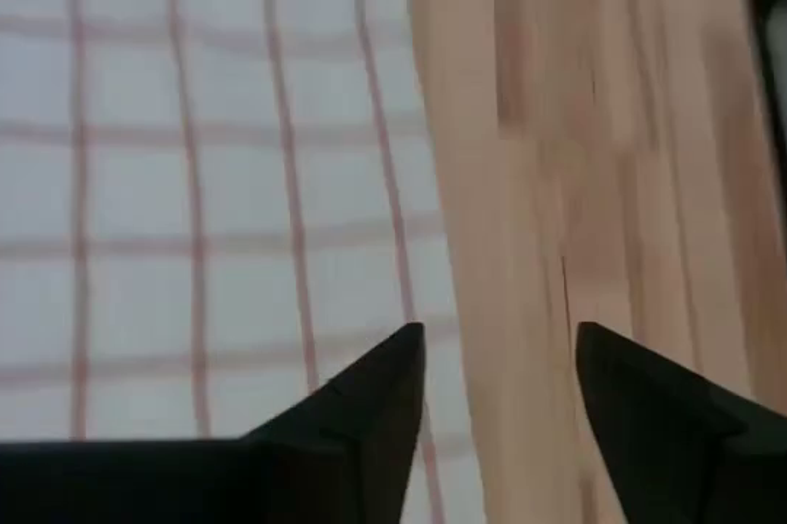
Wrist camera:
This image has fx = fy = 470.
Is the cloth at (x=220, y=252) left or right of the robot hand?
left
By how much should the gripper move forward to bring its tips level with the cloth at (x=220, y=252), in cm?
roughly 15.8 cm
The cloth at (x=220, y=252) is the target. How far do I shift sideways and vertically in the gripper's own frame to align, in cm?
left by 14.9 cm; down by 2.9 cm
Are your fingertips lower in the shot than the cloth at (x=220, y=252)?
yes
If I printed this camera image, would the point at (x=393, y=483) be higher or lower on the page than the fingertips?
lower
